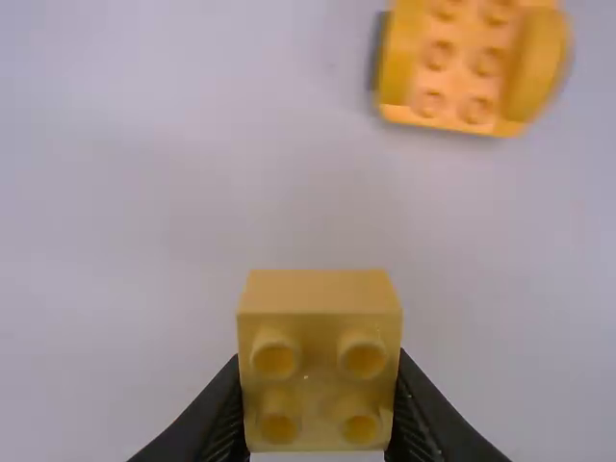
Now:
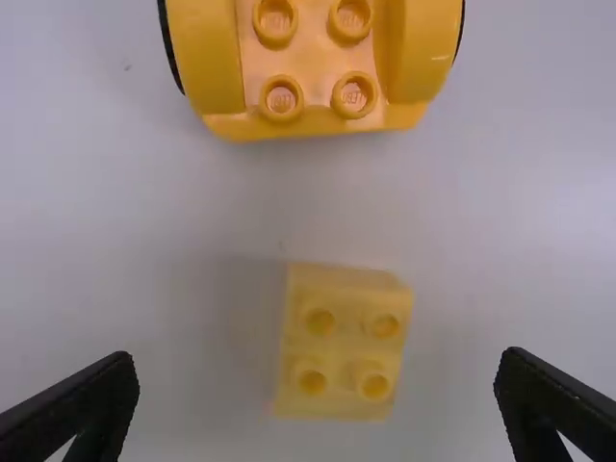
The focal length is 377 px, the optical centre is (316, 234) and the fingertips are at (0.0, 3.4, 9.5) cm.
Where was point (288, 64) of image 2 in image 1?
[439, 82]
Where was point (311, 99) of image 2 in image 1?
[449, 106]
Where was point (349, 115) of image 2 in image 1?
[471, 121]
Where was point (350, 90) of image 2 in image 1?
[476, 106]
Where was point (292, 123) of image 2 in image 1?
[432, 118]
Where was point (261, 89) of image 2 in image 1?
[419, 93]
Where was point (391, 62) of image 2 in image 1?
[508, 92]
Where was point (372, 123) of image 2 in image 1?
[484, 129]
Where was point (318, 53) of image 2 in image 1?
[461, 78]
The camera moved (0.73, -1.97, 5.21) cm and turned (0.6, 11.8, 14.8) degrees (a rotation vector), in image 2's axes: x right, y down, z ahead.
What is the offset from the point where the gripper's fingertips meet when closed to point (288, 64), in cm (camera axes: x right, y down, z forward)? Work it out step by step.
In image 1: (439, 82)
Lens distortion: small
With the camera's turn undone = (439, 82) rotated by (-0.6, -11.8, -14.8) degrees = (318, 76)
Parallax in x = 318 − 288 = 30 px
Pixels from centre = 318 − 316 = 2 px
Depth = (focal length × move right − pixels from centre × move ahead) ÷ parallax = (377 × 0.73 − 2 × 5.21) ÷ 30 = (275.21 − 10.42) ÷ 30 = 264.79 ÷ 30 = 8.8 cm
Right of the camera = (x − centre x) × depth ÷ focal length = (288 − 316) × 8.8 ÷ 377 = -0.7 cm
Down from the camera = (y − centre y) × depth ÷ focal length = (64 − 234) × 8.8 ÷ 377 = -4.0 cm
From the fingertips = (right, down, depth) − fingertips = (-0.7, -4.0, 8.8) − (0.0, 3.4, 9.5) = (-0.7, -7.4, -0.7) cm
Would closing now pinch that exact spot? no
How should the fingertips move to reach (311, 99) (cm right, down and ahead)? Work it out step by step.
In image 1: (449, 106)
Lens distortion: small
With the camera's turn undone = (449, 106) rotated by (-0.6, -11.8, -14.8) degrees = (333, 97)
Parallax in x = 333 − 311 = 22 px
Pixels from centre = 333 − 316 = 17 px
Depth = (focal length × move right − pixels from centre × move ahead) ÷ parallax = (377 × 0.73 − 17 × 5.21) ÷ 22 = (275.21 − 88.57) ÷ 22 = 186.64 ÷ 22 = 8.5 cm
Right of the camera = (x − centre x) × depth ÷ focal length = (311 − 316) × 8.5 ÷ 377 = -0.1 cm
Down from the camera = (y − centre y) × depth ÷ focal length = (99 − 234) × 8.5 ÷ 377 = -3.0 cm
From the fingertips = (right, down, depth) − fingertips = (-0.1, -3.0, 8.5) − (0.0, 3.4, 9.5) = (-0.1, -6.4, -1.0) cm
Would closing now pinch that exact spot? no
